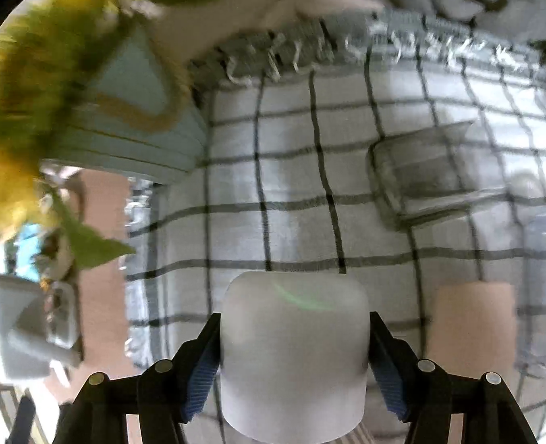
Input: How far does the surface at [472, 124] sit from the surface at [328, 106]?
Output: about 6.0 inches
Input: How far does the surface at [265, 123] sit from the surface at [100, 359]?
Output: about 15.8 inches
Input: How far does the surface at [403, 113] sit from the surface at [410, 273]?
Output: about 6.1 inches
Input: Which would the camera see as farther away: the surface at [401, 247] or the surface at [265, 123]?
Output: the surface at [265, 123]
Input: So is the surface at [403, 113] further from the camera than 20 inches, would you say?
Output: no
